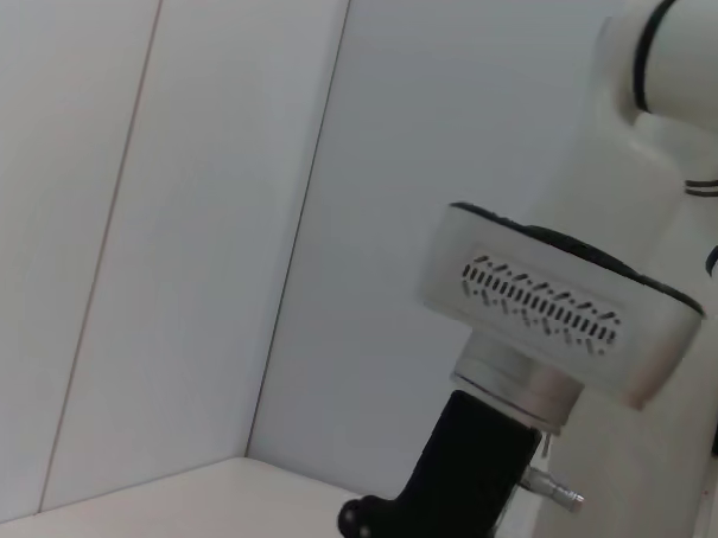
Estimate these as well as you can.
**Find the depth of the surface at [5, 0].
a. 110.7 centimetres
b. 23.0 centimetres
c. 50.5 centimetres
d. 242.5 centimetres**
c

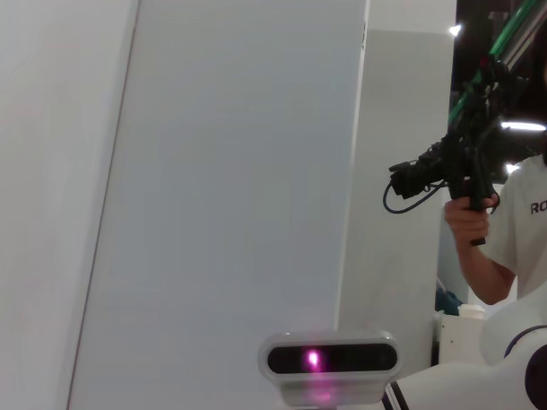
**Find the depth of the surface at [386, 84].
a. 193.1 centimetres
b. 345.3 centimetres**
a

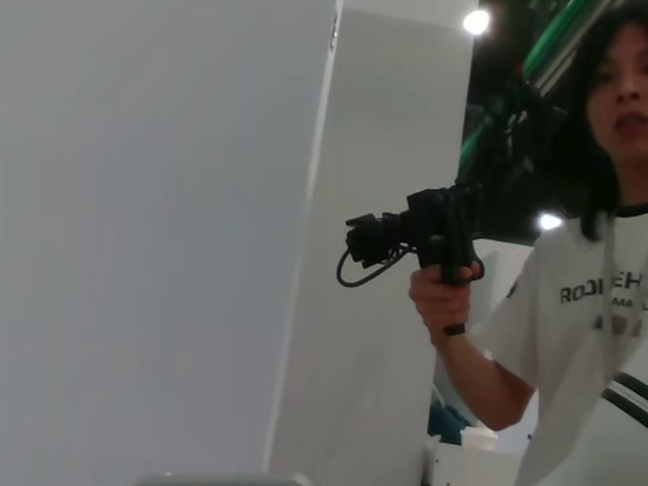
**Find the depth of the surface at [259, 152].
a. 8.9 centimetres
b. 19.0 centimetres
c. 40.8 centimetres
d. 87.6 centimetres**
d

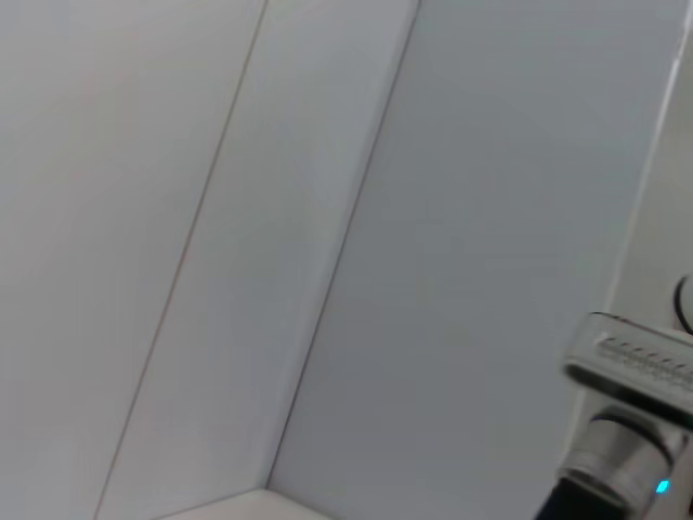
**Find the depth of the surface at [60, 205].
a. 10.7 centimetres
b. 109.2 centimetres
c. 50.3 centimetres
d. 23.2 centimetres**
c

